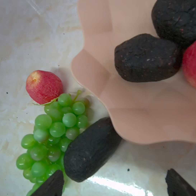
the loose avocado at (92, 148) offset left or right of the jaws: 2.4 centimeters to the left
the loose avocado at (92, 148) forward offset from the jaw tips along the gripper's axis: 4.6 centimeters
